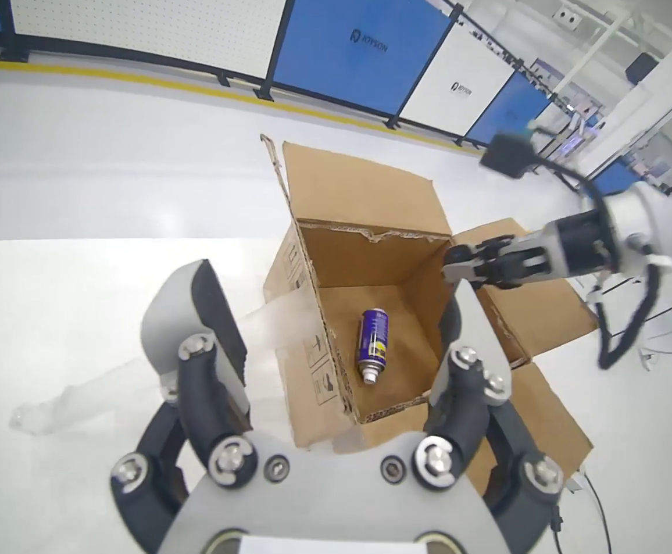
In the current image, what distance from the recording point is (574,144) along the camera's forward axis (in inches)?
201.00

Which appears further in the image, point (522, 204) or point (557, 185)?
point (557, 185)

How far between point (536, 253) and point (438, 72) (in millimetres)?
3291

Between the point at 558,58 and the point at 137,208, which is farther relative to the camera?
the point at 558,58

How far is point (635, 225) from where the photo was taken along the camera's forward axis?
200 millimetres

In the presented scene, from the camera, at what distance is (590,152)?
17.127 feet

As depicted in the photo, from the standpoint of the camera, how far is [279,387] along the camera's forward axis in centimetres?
37.8

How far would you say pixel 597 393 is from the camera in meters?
1.872

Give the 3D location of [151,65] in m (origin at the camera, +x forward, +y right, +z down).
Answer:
(1.748, -1.241, -1.415)

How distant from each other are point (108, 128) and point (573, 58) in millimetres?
7128

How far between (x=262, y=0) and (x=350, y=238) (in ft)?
7.061

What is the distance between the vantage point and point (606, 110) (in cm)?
487.1

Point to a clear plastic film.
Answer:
(108, 379)

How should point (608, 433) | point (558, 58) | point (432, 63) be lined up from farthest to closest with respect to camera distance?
1. point (558, 58)
2. point (432, 63)
3. point (608, 433)

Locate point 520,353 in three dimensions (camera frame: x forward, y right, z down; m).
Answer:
(0.395, 0.266, 0.111)

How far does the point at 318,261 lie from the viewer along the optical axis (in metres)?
0.428

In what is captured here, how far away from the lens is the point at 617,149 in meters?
4.865

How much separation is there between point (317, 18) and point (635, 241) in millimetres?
2493
